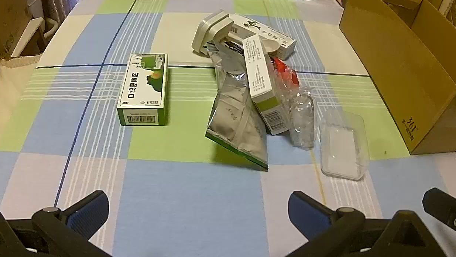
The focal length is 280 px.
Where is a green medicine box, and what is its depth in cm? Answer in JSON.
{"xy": [143, 89], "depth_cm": 33.2}
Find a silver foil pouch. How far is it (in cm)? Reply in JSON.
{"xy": [238, 123], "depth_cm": 28.4}
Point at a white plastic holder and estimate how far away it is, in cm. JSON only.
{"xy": [214, 31], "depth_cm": 38.2}
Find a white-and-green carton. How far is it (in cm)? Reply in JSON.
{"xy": [264, 84], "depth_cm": 28.6}
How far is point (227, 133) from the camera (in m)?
0.276
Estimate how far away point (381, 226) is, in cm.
7.9
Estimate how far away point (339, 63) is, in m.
0.434
